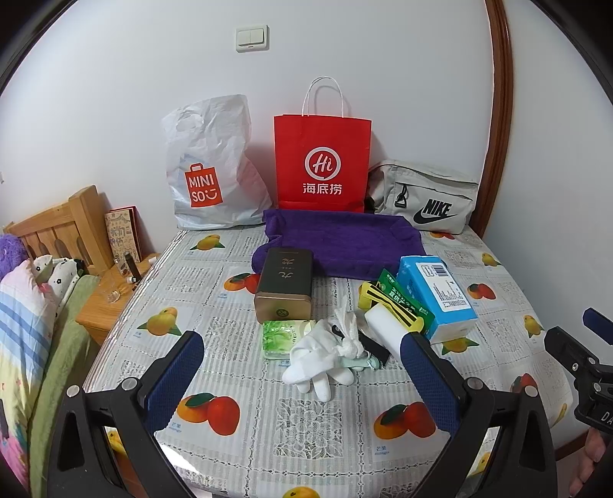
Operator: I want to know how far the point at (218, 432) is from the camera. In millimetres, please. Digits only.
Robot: 216
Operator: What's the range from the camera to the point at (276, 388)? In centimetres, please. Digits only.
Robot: 27
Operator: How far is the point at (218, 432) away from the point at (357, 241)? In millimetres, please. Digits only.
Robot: 466
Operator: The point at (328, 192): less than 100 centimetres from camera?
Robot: Yes.
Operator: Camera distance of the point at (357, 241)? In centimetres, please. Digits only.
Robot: 53
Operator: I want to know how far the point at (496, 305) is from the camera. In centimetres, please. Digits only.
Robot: 37
